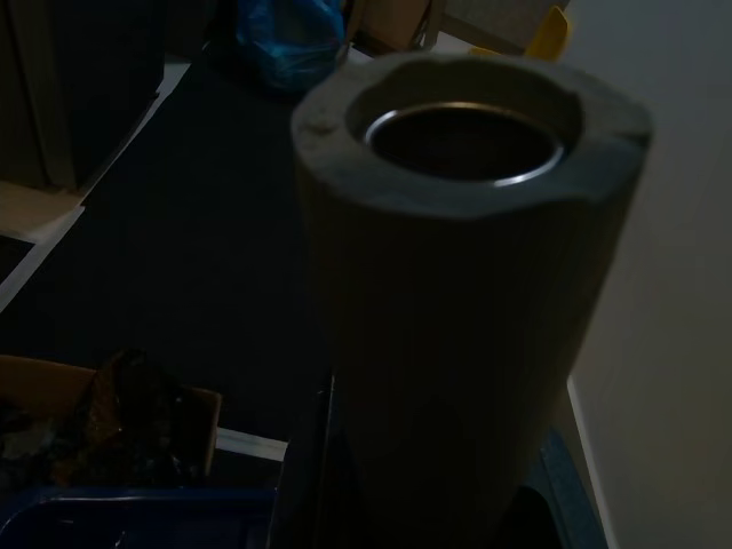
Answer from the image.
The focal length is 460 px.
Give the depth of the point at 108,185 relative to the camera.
Roughly 40.6in.

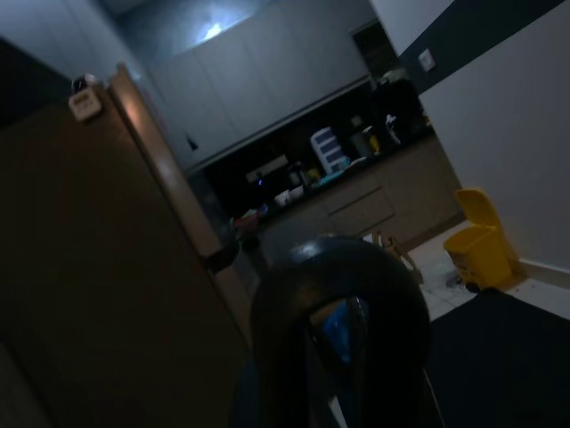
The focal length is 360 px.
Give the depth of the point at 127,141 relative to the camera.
Roughly 34.2in.

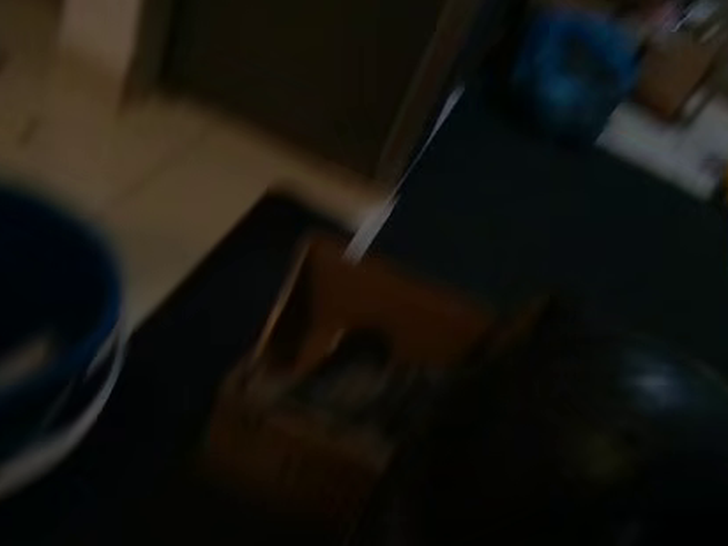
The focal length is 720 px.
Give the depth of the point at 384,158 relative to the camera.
Roughly 56.8in.

